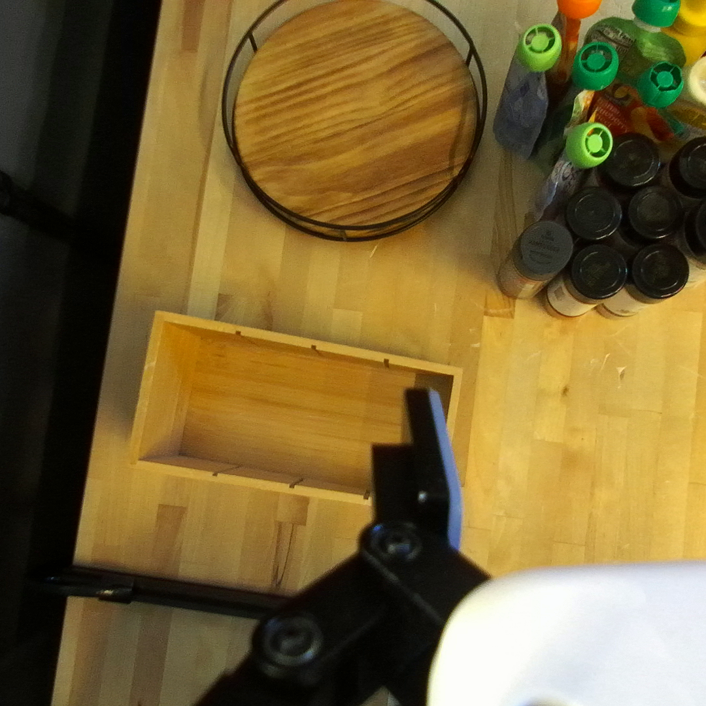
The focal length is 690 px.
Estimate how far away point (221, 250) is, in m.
0.665
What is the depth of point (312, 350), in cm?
57.2
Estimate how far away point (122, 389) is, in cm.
65.9
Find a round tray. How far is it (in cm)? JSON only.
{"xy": [353, 97], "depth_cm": 64.2}
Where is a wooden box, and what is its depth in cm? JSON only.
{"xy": [270, 405], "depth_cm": 63.9}
